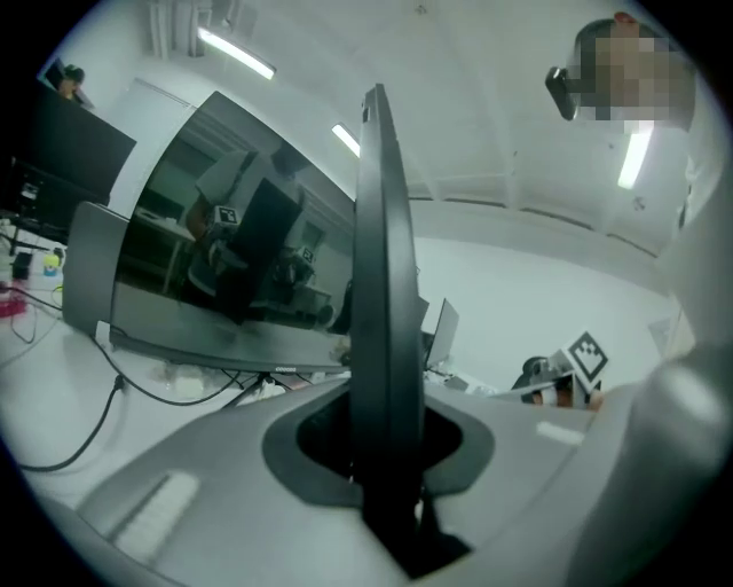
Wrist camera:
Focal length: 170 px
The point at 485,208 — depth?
Around 104.0 in.
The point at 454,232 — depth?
Around 112.0 in.
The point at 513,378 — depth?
Around 64.6 in.
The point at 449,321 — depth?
Around 40.4 in.
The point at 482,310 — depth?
Around 85.2 in.
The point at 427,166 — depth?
Around 101.8 in.
